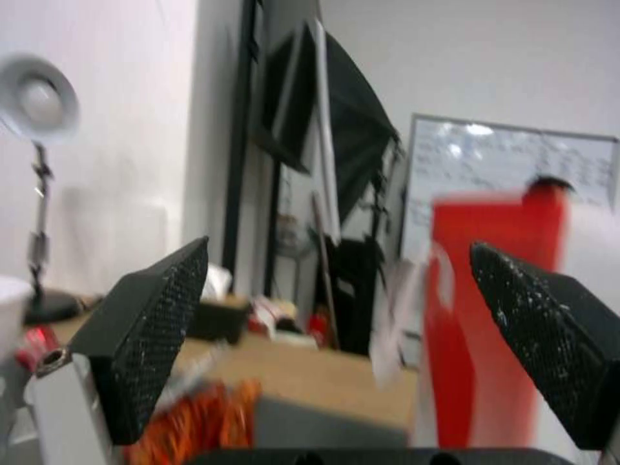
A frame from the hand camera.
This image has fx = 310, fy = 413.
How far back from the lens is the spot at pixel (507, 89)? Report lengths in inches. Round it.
95
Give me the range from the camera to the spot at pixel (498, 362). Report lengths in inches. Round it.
7
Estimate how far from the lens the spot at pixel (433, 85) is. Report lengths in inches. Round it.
99
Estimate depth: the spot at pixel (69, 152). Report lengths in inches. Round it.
35
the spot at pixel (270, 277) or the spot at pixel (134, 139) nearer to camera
spot at pixel (134, 139)
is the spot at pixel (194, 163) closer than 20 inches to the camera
No
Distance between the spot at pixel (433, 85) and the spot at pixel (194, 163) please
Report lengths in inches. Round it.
88
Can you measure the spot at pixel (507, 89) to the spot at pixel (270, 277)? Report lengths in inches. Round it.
86
